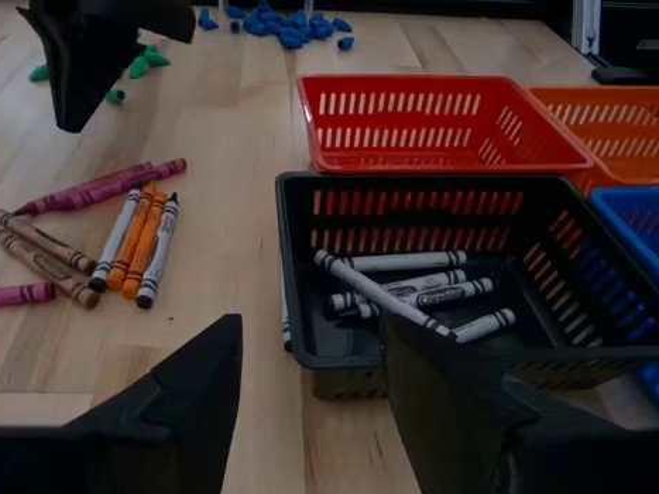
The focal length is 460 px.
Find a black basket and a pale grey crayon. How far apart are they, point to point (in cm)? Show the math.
Black basket: pixel (527, 230), depth: about 25.6 cm
Pale grey crayon: pixel (446, 258), depth: about 25.8 cm
Gap in the image plane: about 4.7 cm
Depth gap = 25.8 - 25.6 = 0.2 cm
Straight-line distance = sqrt(gap in the image plane^2 + depth gap^2) = sqrt(4.7^2 + 0.2^2) = 4.7 cm
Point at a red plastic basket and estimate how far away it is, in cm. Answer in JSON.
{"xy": [393, 124], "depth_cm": 33.1}
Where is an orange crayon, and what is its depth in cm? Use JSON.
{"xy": [148, 233], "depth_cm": 26.6}
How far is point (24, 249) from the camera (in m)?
0.256
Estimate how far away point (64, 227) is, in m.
0.278
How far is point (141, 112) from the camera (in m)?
0.383
